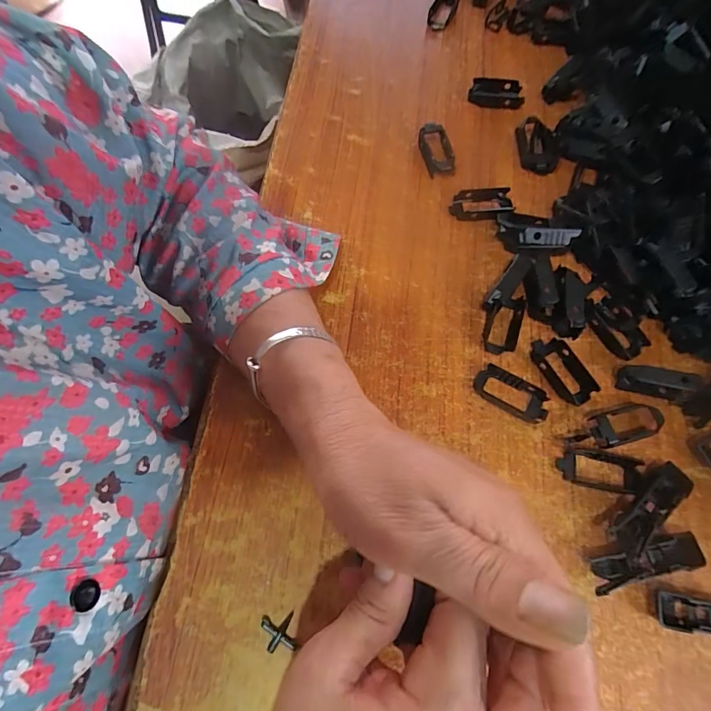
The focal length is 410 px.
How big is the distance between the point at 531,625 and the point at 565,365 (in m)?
0.205

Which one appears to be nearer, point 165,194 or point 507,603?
point 507,603

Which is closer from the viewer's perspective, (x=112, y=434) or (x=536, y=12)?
(x=112, y=434)

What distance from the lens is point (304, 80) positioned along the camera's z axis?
387 mm

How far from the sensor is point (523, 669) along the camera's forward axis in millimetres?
160

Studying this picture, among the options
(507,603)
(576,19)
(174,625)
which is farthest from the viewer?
(576,19)

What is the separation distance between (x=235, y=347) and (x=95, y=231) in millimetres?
84

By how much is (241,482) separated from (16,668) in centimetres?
12.5

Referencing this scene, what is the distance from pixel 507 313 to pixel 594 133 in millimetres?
174

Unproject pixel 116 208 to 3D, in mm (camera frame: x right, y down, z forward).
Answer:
(-111, -69, 191)

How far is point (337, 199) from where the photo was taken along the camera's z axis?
33.6 cm

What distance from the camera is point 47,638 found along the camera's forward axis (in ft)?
0.513

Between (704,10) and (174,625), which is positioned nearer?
(174,625)

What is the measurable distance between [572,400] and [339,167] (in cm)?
26.1

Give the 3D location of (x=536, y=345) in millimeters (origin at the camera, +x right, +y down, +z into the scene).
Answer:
(131, -7, 295)

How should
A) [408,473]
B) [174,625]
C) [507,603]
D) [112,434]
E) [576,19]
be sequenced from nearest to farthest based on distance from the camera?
[507,603] → [408,473] → [112,434] → [174,625] → [576,19]

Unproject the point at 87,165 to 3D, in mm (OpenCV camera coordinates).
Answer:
(-115, -81, 175)

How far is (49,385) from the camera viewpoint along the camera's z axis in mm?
165

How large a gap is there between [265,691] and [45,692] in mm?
110

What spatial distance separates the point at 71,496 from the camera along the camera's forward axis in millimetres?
183

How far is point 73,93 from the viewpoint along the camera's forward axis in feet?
0.622

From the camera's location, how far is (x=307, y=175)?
343 mm

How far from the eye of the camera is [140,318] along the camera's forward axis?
21.9 centimetres
